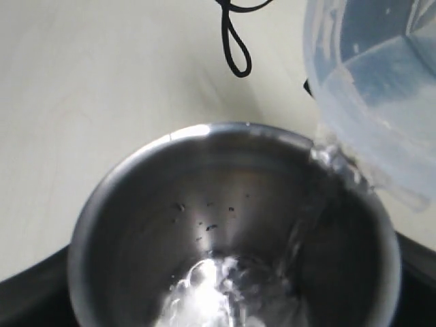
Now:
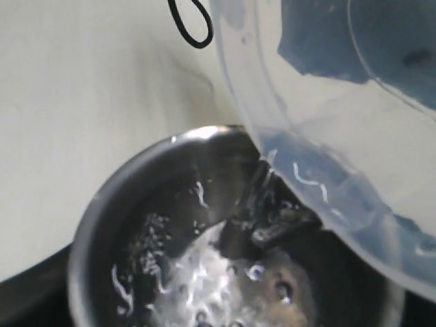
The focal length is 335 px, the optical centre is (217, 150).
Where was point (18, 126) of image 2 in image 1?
[87, 136]
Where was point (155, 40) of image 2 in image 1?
[205, 67]
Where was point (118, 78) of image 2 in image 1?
[173, 100]
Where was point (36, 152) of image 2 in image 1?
[103, 162]
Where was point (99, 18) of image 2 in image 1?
[154, 42]
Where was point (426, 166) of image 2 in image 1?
out of view
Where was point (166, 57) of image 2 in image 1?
[215, 83]
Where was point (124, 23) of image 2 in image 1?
[176, 49]
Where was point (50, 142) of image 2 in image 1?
[115, 153]
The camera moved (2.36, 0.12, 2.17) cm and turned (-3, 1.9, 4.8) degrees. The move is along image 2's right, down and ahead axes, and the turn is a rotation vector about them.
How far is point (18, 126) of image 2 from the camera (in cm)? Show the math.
Same point in image 1: (87, 136)
Lens distortion: small
Corrected for the turn = (87, 136) rotated by (3, -1.9, -4.8) degrees = (72, 130)
Disparity in x = 72 − 18 = 54 px
Pixels from centre = 72 − 217 = -145 px
Depth = (focal length × move right − pixels from centre × move ahead) / disparity = (335 × 2.36 − (-145) × 2.17) / 54 = (790.6 − (-314.65)) / 54 = 1105.25 / 54 = 20.5 cm
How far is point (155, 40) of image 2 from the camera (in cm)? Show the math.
Same point in image 1: (205, 67)
Lens distortion: small
Corrected for the turn = (205, 67) rotated by (3, -1.9, -4.8) degrees = (186, 50)
Disparity in x = 186 − 155 = 31 px
Pixels from centre = 186 − 217 = -31 px
Depth = (focal length × move right − pixels from centre × move ahead) / disparity = (335 × 2.36 − (-31) × 2.17) / 31 = (790.6 − (-67.27)) / 31 = 857.87 / 31 = 27.7 cm
